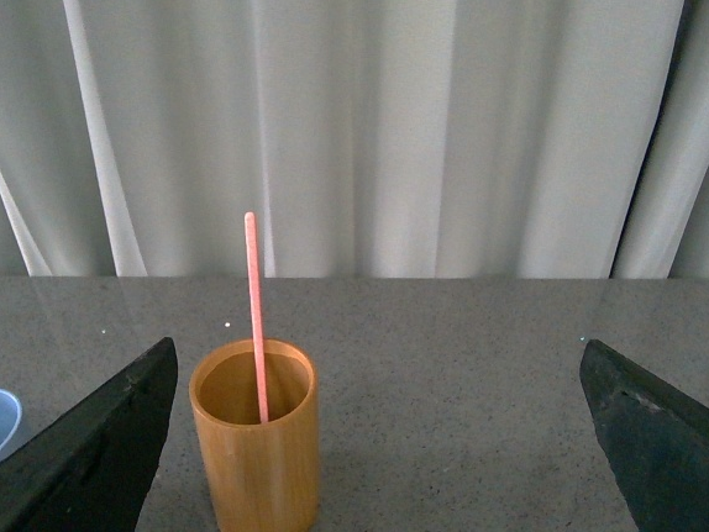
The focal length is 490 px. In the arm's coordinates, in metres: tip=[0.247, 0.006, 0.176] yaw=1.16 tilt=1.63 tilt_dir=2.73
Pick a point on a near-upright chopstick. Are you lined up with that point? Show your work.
Near-upright chopstick: pixel (256, 311)
Where the gripper would land if lowered straight down: below the image
Offset right in the image: about -0.062 m
Offset up in the image: about 0.202 m
Image right, in the arm's axes = (cos(yaw), sin(yaw)) = (cos(1.16), sin(1.16)) = (0.399, 0.917)
Image up, in the arm's axes = (-sin(yaw), cos(yaw)) = (-0.917, 0.399)
Move = offset right * image right + offset up * image up = -0.062 * (0.399, 0.917) + 0.202 * (-0.917, 0.399) = (-0.210, 0.024) m
New position = tip + move = (0.247, 0.006) + (-0.210, 0.024) = (0.037, 0.030) m
Distance to move = sqrt((-0.210)^2 + 0.024^2) = 0.211 m
Lined up (within 0.02 m)? 0.211 >= 0.02, so no
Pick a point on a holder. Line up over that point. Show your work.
Holder: pixel (252, 451)
Where the gripper would land if lowered straight down: below the image
Offset right in the image: about -0.058 m
Offset up in the image: about 0.123 m
Image right, in the arm's axes = (cos(yaw), sin(yaw)) = (cos(1.16), sin(1.16)) = (0.399, 0.917)
Image up, in the arm's axes = (-sin(yaw), cos(yaw)) = (-0.917, 0.399)
Move = offset right * image right + offset up * image up = -0.058 * (0.399, 0.917) + 0.123 * (-0.917, 0.399) = (-0.136, -0.004) m
New position = tip + move = (0.247, 0.006) + (-0.136, -0.004) = (0.111, 0.002) m
Distance to move = sqrt((-0.136)^2 + (-0.004)^2) = 0.136 m
Lined up already (within 0.02 m)? 0.136 >= 0.02, so no
